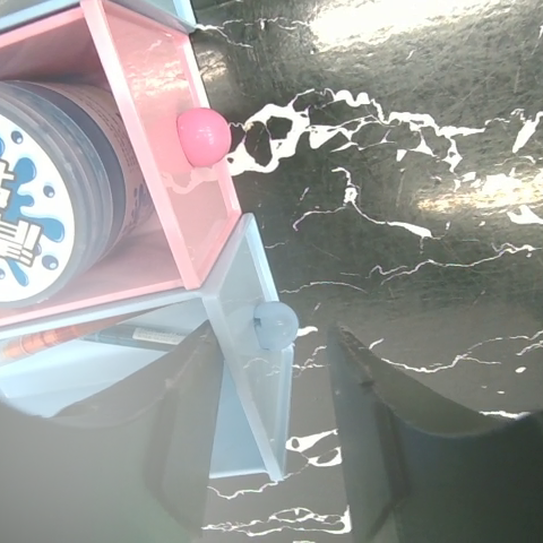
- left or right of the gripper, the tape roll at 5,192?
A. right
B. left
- B
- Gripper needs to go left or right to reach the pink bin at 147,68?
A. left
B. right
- A
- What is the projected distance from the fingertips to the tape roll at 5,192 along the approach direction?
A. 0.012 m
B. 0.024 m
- A
